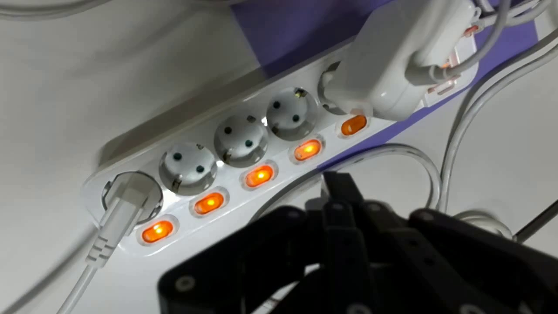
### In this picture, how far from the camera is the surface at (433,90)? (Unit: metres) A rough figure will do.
0.26 m

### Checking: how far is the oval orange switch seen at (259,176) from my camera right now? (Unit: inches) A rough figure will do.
9 in

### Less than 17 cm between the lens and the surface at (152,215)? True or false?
False

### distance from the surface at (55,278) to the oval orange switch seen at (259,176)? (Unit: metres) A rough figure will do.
0.19 m

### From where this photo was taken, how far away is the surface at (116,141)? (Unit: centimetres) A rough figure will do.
25 cm

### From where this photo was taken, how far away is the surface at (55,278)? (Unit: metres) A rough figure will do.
0.26 m

